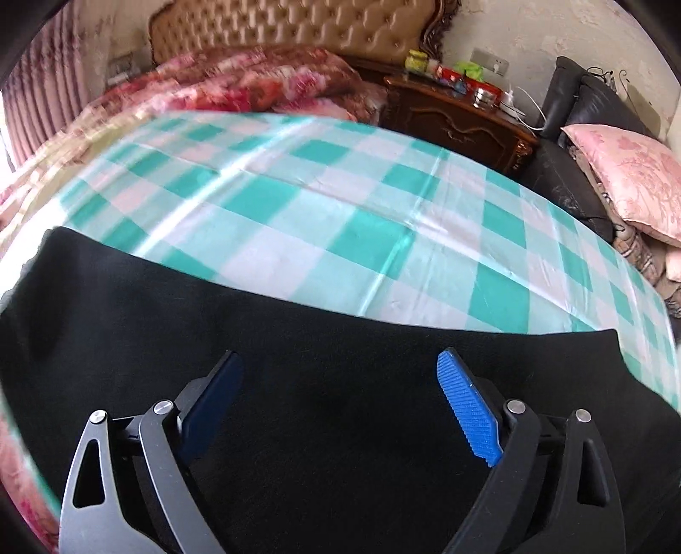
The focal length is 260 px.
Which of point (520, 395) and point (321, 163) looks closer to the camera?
point (520, 395)

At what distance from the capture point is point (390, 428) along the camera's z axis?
0.113 m

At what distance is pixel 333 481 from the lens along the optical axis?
0.315 feet

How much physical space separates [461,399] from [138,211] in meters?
0.313

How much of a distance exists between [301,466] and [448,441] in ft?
0.241

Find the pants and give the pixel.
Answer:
[298, 340]

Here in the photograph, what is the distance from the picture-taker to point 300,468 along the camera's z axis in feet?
0.324

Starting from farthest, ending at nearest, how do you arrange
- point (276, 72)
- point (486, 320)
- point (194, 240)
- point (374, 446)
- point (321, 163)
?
point (276, 72), point (321, 163), point (194, 240), point (486, 320), point (374, 446)

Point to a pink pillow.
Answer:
(630,170)

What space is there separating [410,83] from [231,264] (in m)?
0.856

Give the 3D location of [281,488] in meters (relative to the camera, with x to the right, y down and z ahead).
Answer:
(-0.028, 0.094, 0.091)

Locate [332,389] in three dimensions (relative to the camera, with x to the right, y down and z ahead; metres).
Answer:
(-0.005, 0.053, 0.124)

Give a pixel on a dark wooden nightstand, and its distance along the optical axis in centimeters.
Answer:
(460, 119), 67.7 centimeters

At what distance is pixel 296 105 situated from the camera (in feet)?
2.163

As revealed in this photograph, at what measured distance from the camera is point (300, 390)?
4.80 inches

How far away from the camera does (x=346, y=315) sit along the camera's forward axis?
0.486 ft

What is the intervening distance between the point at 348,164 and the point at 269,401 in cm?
23.9

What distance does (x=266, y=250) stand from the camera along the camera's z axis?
0.184 metres

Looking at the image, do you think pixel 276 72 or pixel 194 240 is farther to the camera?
pixel 276 72

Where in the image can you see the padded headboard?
(298, 25)

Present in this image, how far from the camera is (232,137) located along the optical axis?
0.319 m
